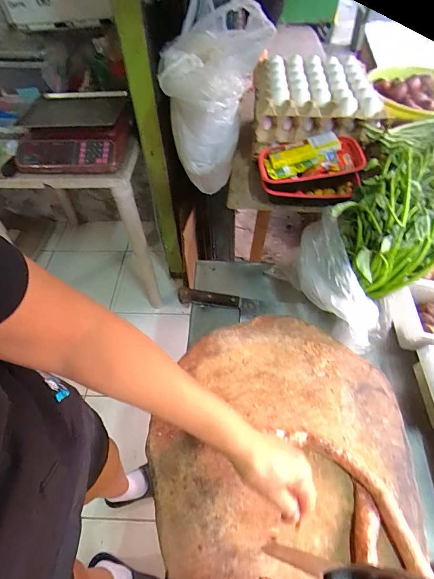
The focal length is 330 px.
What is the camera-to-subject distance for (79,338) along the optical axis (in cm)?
32.1

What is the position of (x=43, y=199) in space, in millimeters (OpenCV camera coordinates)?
(-901, -466, 1715)

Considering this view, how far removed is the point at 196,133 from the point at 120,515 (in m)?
1.136

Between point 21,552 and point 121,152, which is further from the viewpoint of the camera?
point 121,152

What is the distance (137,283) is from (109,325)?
1223 mm

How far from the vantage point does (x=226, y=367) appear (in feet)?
1.856

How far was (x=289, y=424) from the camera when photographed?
0.515m

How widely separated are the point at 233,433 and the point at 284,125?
66.8 cm

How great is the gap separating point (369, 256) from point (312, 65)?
1.795 feet

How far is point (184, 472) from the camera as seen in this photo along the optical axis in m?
0.471

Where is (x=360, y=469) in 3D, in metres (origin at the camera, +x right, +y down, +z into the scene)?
(0.198, 0.249, 0.457)

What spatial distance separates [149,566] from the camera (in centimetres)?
96.1

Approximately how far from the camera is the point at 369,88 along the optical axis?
798 mm

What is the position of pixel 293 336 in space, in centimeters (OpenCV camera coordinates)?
(13.9, 8.4, 60.0)

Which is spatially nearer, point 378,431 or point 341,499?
point 341,499

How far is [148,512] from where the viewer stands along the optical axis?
1046 mm

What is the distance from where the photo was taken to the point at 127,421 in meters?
1.162

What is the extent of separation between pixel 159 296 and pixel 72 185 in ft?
2.106

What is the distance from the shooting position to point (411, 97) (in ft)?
3.000

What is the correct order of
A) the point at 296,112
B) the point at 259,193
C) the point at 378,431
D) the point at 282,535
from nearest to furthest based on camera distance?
the point at 282,535
the point at 378,431
the point at 296,112
the point at 259,193

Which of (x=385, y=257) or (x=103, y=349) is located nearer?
(x=103, y=349)

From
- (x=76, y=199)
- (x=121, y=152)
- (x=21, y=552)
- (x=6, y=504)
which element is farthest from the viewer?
(x=76, y=199)

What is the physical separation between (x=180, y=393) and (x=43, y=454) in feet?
0.467
